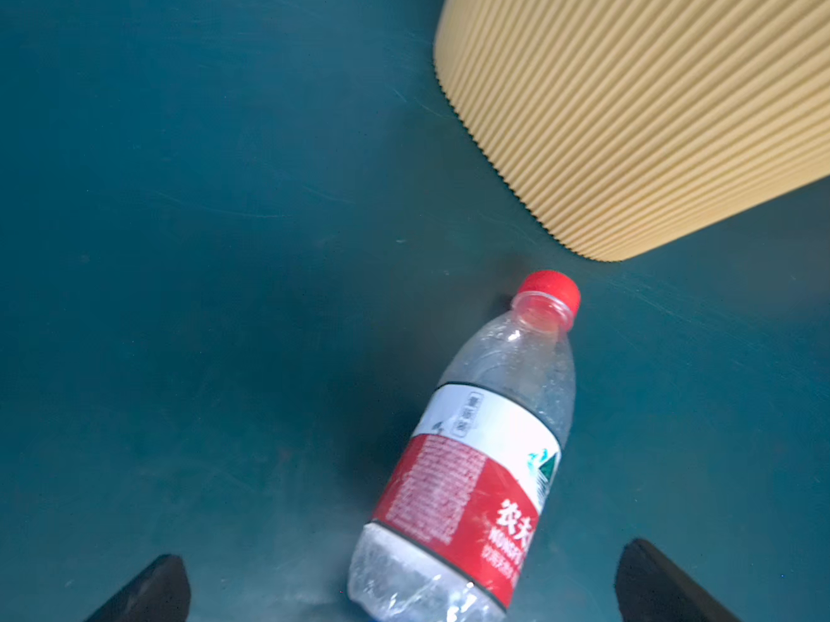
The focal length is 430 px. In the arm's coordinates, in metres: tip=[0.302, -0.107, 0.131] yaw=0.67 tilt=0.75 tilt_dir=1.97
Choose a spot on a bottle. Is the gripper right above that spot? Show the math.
Bottle: pixel (443, 545)
Where the gripper would land: (330, 501)
Gap right in the image ≈ 0.031 m
Gap up in the image ≈ -0.006 m
Image right, in the arm's axes = (cos(yaw), sin(yaw)) = (cos(0.67), sin(0.67)) = (0.784, 0.621)
Image up, in the arm's axes = (-sin(yaw), cos(yaw)) = (-0.621, 0.784)
Move = gap right × image right + gap up × image up = 0.031 × (0.784, 0.621) + (-0.006) × (-0.621, 0.784) = (0.028, 0.015) m
New position = tip + move = (0.302, -0.107) + (0.028, 0.015) = (0.330, -0.092) m
Length of the move = √(0.028² + 0.015²) = 0.032 m
Lined up (within 0.02 m)? 0.032 ≥ 0.02, so no
